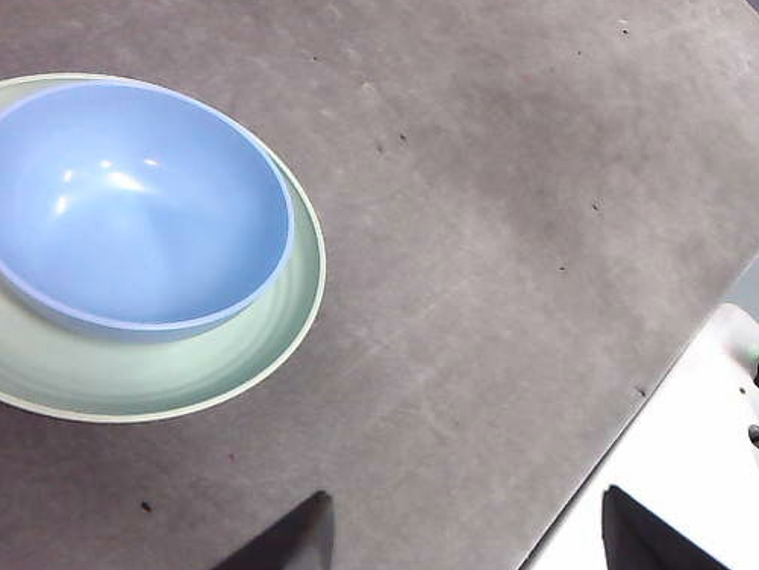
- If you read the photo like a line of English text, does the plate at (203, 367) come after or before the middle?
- before
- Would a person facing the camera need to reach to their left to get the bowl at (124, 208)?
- no
